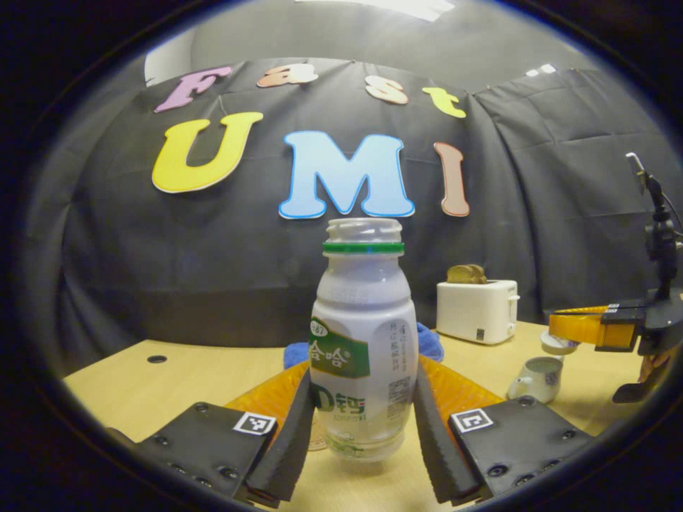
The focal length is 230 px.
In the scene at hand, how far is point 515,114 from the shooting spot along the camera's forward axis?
22.66 inches

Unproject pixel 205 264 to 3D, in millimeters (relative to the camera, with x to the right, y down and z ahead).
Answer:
(-330, 23, 482)

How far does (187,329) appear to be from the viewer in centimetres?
45.9

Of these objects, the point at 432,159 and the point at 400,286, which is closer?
the point at 400,286

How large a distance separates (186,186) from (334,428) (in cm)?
67.0

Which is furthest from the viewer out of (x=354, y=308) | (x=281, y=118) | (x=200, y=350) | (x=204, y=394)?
(x=281, y=118)

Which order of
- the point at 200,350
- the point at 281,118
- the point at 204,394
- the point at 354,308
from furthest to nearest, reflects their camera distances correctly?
the point at 281,118
the point at 200,350
the point at 204,394
the point at 354,308

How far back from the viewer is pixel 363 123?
58.0 cm

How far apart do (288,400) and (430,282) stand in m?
0.551

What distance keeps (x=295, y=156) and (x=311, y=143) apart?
0.212 feet

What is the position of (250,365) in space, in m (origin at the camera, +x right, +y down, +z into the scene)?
(-0.192, 0.251, 0.387)

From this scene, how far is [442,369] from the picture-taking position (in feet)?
0.342

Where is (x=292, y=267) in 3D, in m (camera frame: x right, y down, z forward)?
(-0.112, 0.028, 0.510)

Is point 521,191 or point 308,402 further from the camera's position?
point 521,191

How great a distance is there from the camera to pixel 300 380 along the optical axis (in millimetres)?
104

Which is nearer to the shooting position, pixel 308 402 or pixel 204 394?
pixel 308 402

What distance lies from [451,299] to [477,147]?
665 mm

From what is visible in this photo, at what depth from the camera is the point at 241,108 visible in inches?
21.24

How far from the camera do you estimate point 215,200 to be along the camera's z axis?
1.647ft

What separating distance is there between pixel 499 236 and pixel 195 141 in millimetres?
1044

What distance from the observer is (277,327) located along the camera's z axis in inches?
19.42

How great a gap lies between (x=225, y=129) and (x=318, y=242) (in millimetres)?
504

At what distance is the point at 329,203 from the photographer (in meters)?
0.538
